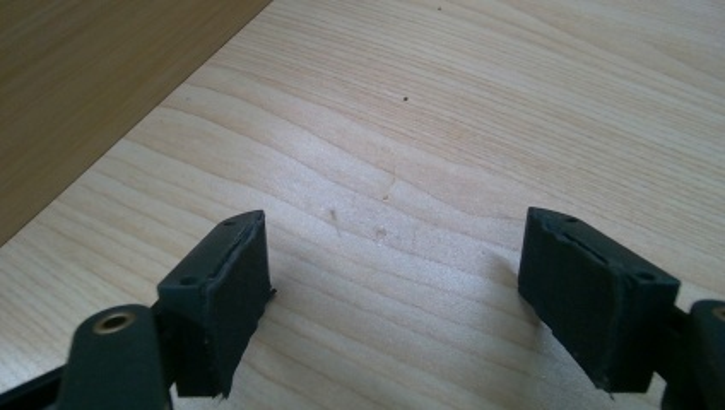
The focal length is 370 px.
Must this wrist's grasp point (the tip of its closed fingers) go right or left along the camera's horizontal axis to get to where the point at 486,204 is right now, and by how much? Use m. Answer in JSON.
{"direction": "right", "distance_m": 0.031}

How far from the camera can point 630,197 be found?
0.119m

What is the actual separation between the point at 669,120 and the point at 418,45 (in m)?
0.099

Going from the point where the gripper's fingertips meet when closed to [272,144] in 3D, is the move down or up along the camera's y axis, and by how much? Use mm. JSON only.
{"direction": "up", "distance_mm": 28}

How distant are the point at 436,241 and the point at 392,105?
5.7 cm

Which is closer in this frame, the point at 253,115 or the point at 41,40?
the point at 41,40

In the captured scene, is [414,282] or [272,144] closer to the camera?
[414,282]

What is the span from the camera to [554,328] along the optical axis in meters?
0.077

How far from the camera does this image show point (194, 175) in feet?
0.406

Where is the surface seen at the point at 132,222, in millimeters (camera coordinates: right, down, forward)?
(-71, 6, 114)

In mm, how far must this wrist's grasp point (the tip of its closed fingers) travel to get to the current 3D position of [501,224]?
34

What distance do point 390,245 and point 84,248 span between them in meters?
0.091

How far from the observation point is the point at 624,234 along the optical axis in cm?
11.3

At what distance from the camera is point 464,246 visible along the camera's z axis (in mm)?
111

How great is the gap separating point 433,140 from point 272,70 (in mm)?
71

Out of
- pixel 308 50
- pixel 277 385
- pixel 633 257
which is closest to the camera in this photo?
pixel 633 257

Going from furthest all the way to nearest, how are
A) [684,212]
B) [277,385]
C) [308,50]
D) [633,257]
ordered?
[308,50] → [684,212] → [277,385] → [633,257]

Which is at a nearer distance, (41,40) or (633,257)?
(633,257)

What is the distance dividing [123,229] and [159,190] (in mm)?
16

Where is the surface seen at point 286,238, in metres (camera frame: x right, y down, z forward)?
(-0.023, 0.010, 0.112)

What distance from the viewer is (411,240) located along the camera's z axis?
0.368ft

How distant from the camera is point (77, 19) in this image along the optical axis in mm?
105

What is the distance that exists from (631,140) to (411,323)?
104mm

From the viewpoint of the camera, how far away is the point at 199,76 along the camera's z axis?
0.148m

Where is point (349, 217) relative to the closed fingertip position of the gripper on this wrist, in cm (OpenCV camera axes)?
(-1.3, -0.3, 0.4)

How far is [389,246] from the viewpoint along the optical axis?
0.364ft

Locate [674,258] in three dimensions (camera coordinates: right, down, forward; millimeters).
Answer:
(92, 16, 109)
